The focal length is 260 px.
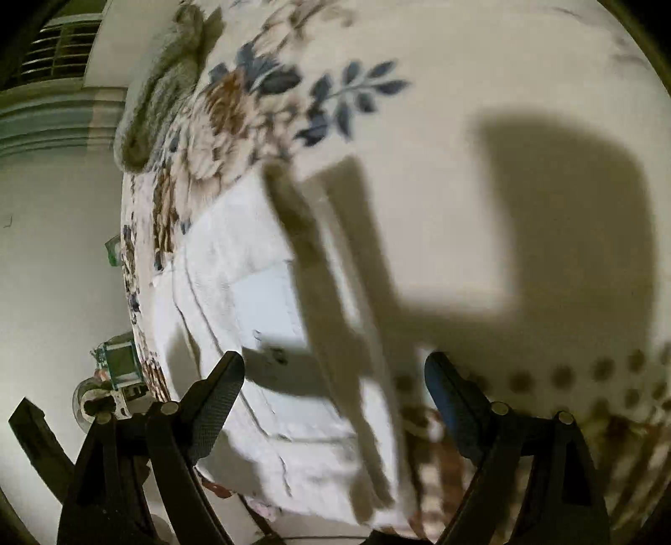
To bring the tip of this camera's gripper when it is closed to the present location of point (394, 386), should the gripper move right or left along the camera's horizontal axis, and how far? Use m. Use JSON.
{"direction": "right", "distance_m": 0.030}

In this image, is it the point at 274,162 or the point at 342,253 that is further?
the point at 274,162

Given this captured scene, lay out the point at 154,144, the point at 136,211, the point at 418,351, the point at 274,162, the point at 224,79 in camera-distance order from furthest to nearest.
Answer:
the point at 136,211, the point at 154,144, the point at 224,79, the point at 274,162, the point at 418,351

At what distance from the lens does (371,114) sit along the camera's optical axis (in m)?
0.114

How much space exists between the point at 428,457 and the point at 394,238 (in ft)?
0.416

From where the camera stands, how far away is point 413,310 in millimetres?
117

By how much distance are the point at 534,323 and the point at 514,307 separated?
1.2 cm

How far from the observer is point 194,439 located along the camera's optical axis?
6.2 centimetres

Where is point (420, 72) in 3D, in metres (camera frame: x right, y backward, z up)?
(0.044, -0.094, 0.109)

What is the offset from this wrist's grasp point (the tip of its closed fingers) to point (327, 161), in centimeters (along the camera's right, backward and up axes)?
(-0.6, -0.6, 10.6)

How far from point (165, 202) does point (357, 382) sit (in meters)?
0.399

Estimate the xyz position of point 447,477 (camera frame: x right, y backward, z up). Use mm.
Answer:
(68, -112, -118)

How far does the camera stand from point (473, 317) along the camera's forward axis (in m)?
0.100

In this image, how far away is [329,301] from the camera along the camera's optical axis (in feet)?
0.423

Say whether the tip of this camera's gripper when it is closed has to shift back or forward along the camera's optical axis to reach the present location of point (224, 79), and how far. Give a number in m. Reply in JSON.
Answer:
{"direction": "forward", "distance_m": 0.092}

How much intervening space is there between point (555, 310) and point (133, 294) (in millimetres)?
895

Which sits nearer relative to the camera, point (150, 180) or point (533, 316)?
point (533, 316)

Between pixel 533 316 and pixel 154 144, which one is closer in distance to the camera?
pixel 533 316

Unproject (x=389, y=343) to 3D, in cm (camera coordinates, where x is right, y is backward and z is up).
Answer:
(2.7, -12.7, -3.1)

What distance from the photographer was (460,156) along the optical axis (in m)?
0.093

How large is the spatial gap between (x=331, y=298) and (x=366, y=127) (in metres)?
0.092

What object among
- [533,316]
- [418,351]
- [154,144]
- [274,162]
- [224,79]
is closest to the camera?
[533,316]

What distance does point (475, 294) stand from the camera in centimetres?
9.9

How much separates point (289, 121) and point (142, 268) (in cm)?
54.5

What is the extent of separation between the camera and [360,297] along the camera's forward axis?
0.127m

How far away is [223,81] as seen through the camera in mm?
221

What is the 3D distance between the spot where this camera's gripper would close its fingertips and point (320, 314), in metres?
0.023
